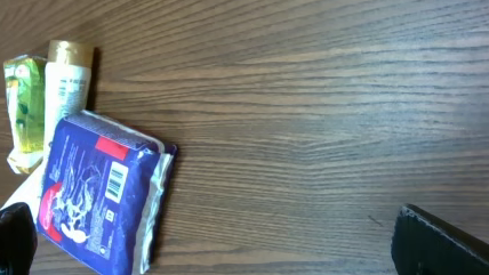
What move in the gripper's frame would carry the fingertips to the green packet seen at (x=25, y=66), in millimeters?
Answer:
216 mm to the left, 82 mm down, 323 mm forward
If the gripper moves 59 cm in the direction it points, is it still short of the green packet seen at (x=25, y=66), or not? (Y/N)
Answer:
N
